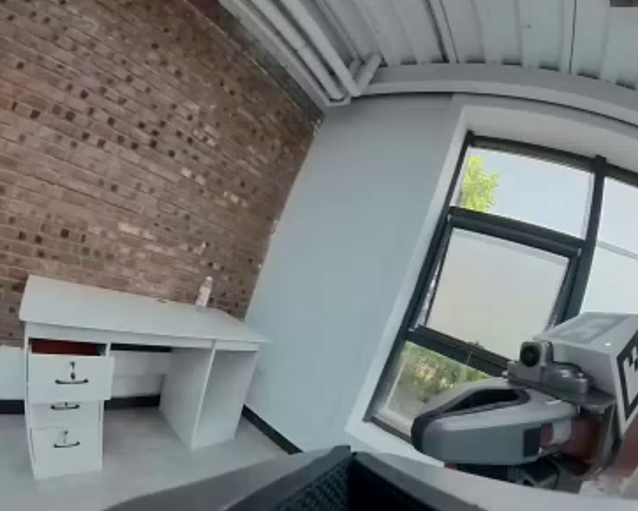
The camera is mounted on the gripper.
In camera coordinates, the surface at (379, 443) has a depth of 1.32 metres.
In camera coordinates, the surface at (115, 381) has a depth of 1.30 metres.
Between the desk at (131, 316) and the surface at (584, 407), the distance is 1.42 metres.
